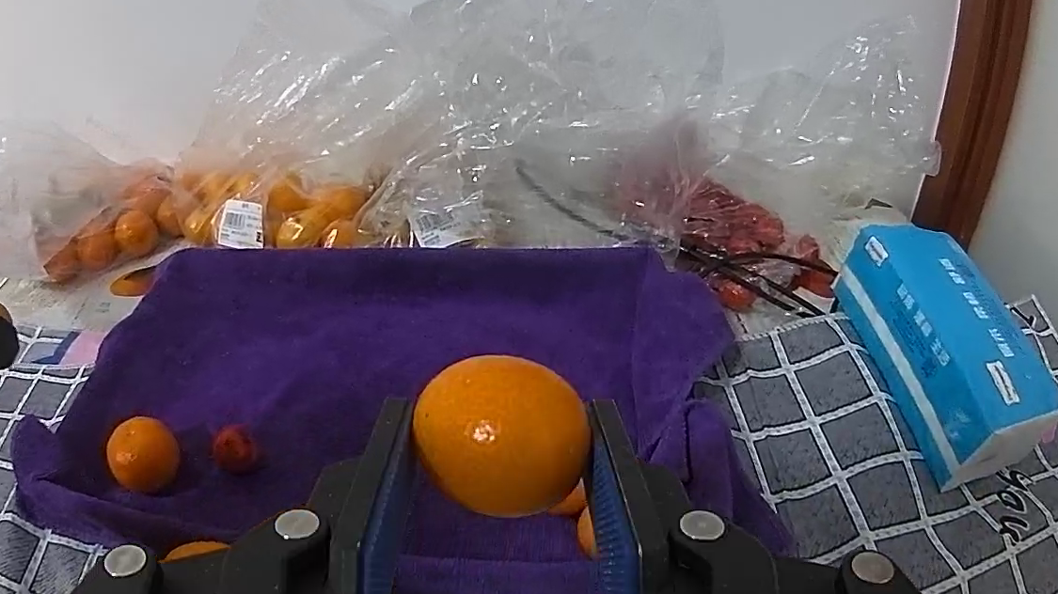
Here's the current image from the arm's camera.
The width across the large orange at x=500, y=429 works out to 0.033 metres.
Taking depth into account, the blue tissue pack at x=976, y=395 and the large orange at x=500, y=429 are 0.254 metres apart.
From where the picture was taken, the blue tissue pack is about 0.204 metres away.
